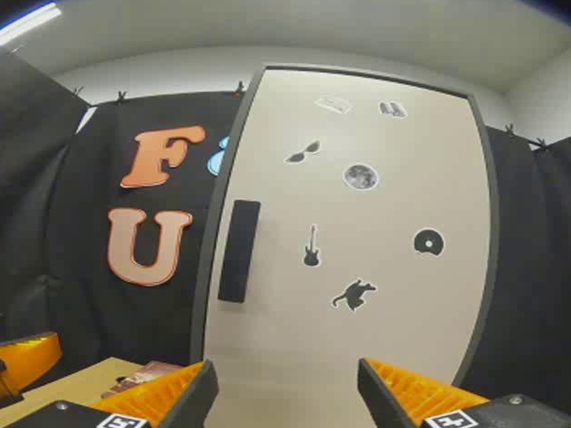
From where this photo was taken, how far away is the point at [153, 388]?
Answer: By my estimate, the point at [153, 388] is 9.2 cm from the camera.
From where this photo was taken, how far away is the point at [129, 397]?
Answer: By my estimate, the point at [129, 397] is 8.0 cm from the camera.
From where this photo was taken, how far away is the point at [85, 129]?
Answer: By my estimate, the point at [85, 129] is 103.3 cm from the camera.
